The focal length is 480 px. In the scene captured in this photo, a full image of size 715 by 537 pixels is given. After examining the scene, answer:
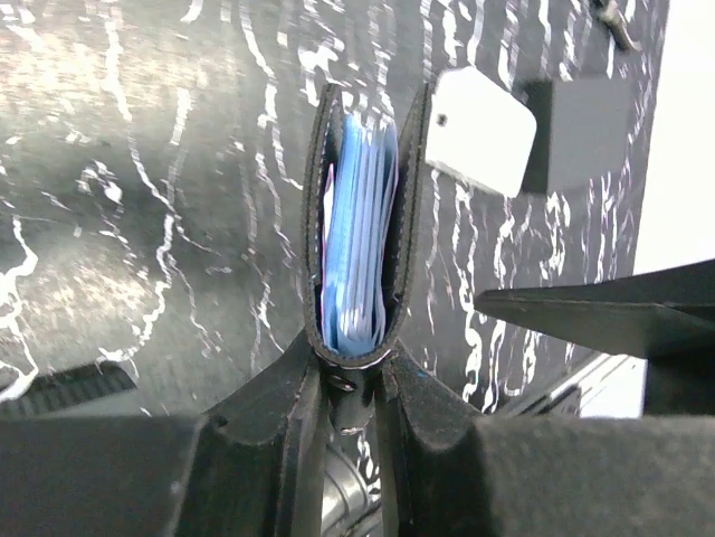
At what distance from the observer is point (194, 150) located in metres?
0.246

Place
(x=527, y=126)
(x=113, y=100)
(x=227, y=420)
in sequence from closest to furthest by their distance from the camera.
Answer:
(x=227, y=420), (x=113, y=100), (x=527, y=126)

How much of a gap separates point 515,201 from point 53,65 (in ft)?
1.227

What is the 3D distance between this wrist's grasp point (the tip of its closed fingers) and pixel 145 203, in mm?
143

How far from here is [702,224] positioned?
2.075ft

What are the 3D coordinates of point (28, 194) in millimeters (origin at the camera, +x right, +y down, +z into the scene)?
(-139, -31, 203)

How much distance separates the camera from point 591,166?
0.482m

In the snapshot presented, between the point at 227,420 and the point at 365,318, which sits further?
the point at 365,318

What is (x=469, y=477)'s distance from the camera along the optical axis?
0.118ft

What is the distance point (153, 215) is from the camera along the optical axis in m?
0.239

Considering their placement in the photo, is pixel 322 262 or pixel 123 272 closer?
pixel 322 262

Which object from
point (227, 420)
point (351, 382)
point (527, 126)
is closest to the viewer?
point (227, 420)

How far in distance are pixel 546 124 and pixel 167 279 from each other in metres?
0.338

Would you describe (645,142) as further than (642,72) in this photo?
Yes

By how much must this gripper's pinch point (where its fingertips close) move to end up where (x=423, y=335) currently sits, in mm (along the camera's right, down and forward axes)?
(57, 36, 254)

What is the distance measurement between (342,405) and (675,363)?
0.475ft

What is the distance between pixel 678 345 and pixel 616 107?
1.319 feet

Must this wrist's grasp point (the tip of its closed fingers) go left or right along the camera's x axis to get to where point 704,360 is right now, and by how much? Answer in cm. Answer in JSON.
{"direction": "right", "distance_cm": 12.7}

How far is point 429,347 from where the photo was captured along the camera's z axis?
0.411 m

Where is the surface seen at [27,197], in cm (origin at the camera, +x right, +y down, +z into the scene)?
(-14.0, -3.0, 20.3)

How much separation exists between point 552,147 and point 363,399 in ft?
1.250

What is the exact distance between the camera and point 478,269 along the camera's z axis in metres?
0.434

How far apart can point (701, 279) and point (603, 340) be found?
0.044 metres

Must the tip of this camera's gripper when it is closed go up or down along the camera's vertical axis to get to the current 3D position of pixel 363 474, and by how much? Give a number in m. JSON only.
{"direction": "down", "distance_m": 0.148}

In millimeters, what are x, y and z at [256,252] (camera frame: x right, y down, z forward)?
(-59, -9, 282)

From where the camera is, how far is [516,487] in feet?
0.100

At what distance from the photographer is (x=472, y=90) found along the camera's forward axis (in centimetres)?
34.4
